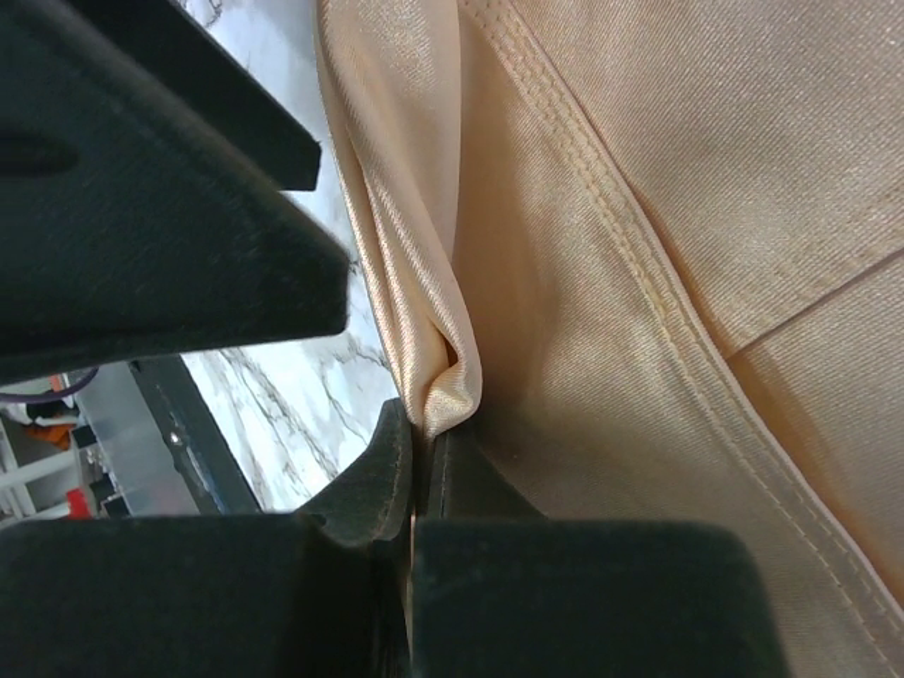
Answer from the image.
[request] In image terms, is the cloth @ (626, 211) left of the end effector? Answer yes or no.
[reply] no
